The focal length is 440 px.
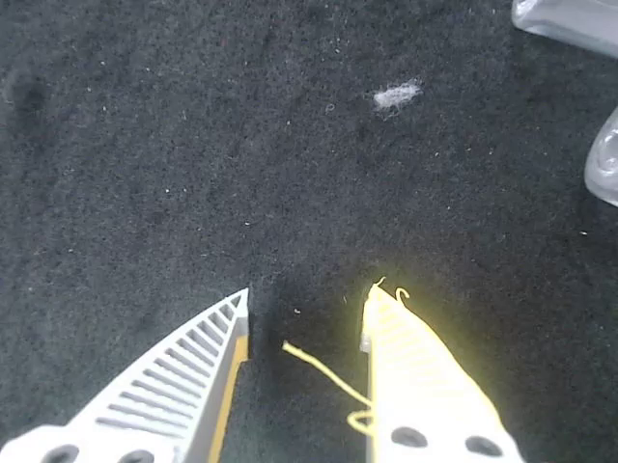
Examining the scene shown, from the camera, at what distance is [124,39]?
0.169 m

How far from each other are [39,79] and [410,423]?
0.582 ft

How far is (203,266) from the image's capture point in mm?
162

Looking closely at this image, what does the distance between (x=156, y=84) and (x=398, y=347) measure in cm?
12.9

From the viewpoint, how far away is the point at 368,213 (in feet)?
0.519

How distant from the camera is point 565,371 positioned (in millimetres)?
150

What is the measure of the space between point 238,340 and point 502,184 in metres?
0.107

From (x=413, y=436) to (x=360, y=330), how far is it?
3.06 inches

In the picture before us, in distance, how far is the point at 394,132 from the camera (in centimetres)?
15.9

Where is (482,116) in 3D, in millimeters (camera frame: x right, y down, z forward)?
(66, -40, 157)

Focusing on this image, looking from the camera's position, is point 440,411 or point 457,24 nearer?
point 440,411

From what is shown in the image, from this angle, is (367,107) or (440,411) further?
(367,107)

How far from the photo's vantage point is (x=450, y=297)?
15.4 centimetres

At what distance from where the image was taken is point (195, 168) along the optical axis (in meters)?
0.164

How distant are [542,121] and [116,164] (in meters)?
0.156

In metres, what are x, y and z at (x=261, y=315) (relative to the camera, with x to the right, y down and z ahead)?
(-0.013, 0.033, 0.160)

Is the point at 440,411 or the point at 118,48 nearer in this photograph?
the point at 440,411

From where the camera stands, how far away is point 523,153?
0.509ft

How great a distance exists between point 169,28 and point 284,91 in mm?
50

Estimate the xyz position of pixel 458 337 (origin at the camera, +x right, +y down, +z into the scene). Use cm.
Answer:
(5.6, 3.9, 15.4)

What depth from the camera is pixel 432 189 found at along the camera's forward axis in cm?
15.7
